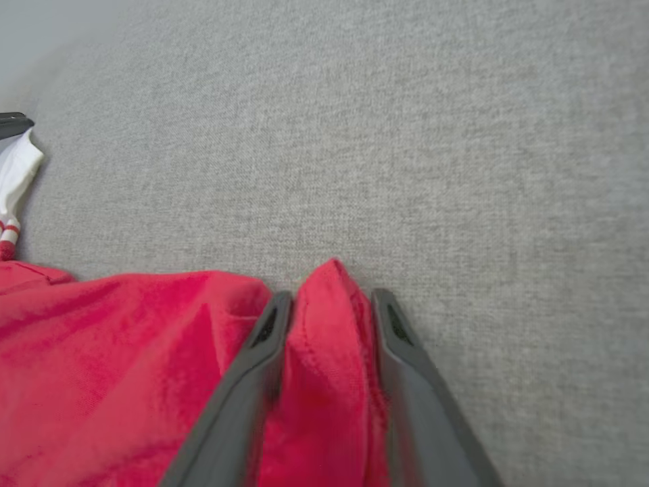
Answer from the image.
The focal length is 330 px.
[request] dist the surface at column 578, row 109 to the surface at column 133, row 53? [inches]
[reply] I'd say 9.7 inches.
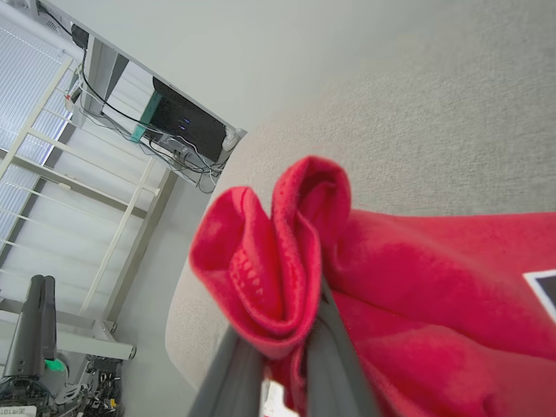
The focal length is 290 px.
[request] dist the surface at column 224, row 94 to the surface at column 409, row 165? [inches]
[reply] I'd say 30.7 inches.
